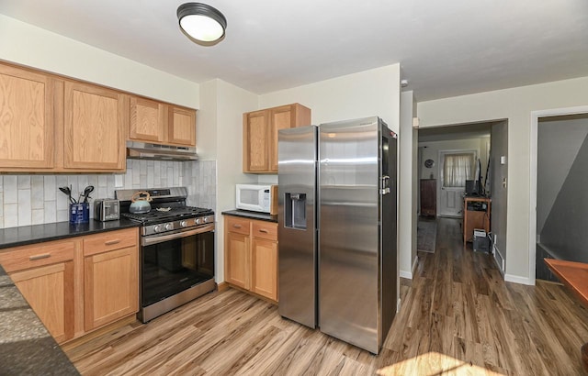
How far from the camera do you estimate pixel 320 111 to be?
3.16m

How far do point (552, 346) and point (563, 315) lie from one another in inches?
28.4

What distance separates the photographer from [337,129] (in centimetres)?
214

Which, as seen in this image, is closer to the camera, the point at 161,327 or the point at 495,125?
the point at 161,327

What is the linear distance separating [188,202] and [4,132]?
1749 millimetres

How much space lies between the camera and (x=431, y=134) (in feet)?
20.6

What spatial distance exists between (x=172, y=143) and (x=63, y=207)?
1.18 metres

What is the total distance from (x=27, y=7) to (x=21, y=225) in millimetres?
1690

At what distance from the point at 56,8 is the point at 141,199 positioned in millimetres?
1751

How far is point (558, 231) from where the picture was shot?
172 inches

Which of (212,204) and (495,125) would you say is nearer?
(212,204)

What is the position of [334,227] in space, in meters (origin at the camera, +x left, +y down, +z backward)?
(-0.34, 0.33, -2.19)

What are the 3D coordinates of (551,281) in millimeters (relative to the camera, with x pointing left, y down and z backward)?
(-3543, 1282, -3605)

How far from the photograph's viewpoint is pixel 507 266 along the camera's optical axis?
3.46m

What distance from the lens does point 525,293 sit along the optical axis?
3078mm

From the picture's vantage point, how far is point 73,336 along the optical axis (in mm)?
2039

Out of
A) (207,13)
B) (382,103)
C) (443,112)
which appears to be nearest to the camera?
(207,13)

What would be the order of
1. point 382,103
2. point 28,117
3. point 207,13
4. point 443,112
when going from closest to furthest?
1. point 207,13
2. point 28,117
3. point 382,103
4. point 443,112

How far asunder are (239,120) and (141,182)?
1.37 meters

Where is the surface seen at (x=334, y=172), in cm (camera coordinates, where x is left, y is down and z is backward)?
(-34, -13, -218)

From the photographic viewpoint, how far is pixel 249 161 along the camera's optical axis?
3389 millimetres

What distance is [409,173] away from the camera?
3477 millimetres

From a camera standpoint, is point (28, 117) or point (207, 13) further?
point (28, 117)
